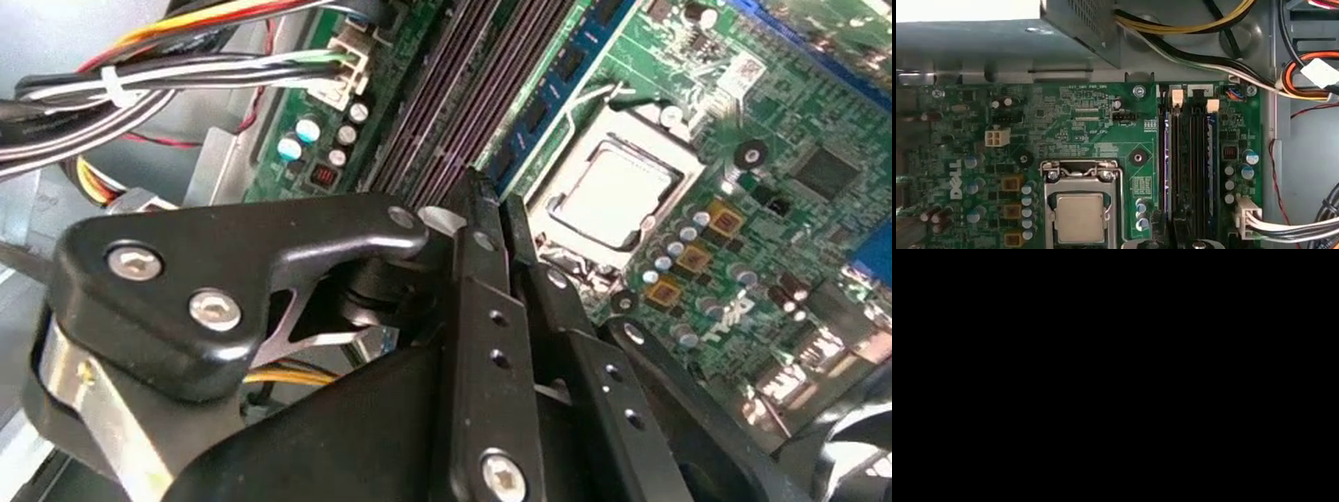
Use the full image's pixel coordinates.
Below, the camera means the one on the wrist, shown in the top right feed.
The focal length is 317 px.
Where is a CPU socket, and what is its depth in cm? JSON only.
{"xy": [1080, 216], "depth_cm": 20.2}
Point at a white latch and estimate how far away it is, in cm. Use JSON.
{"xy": [1175, 95], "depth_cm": 18.9}
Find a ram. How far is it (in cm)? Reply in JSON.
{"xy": [1167, 160], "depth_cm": 19.8}
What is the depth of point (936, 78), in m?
0.216
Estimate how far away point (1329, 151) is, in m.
0.220
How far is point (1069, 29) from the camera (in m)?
0.083
